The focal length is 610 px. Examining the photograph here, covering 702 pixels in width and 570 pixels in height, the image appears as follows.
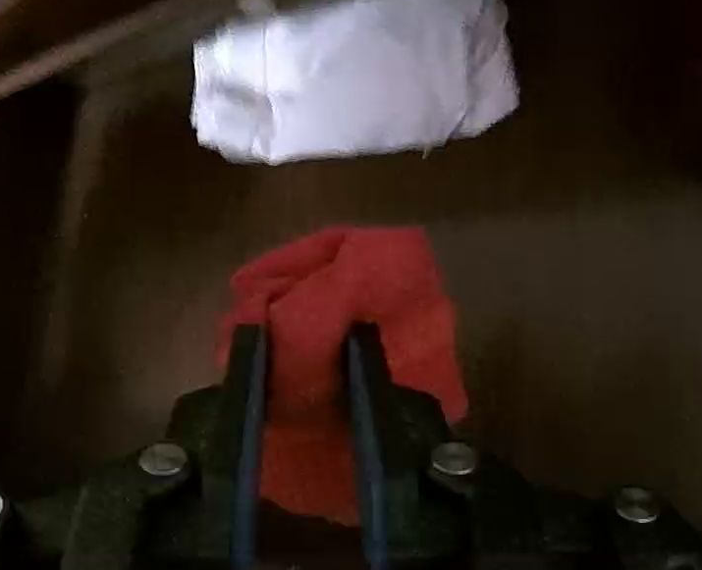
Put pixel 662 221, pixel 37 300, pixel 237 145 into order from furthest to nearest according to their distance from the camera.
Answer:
pixel 37 300
pixel 237 145
pixel 662 221

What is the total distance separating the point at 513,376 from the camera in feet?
0.69

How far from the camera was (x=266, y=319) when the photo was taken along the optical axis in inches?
4.70

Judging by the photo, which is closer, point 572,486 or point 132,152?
point 572,486

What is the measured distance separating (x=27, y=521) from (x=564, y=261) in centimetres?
18.7

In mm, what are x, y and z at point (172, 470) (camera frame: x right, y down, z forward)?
(-23, 25, 75)

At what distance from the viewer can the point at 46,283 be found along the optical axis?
0.33 meters

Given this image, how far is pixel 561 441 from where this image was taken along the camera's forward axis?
0.645 ft

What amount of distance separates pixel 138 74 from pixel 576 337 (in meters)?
0.28

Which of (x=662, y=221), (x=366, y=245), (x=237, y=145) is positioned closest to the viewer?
(x=366, y=245)

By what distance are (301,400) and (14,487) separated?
0.28m

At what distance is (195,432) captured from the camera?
90 mm

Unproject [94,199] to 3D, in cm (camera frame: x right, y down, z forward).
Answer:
(-14.8, -4.7, 32.5)

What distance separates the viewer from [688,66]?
0.623 ft

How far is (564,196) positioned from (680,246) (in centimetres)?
4.8

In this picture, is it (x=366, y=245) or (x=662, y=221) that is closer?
(x=366, y=245)

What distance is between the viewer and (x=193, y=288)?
280mm

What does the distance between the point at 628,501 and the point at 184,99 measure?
0.976 feet

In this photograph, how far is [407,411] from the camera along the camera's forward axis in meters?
0.10

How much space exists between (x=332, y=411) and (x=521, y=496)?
0.157 feet

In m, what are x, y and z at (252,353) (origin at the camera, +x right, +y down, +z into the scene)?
(-0.017, 0.012, 0.106)

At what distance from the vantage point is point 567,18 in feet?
0.71

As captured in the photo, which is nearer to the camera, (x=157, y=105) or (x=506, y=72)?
(x=506, y=72)
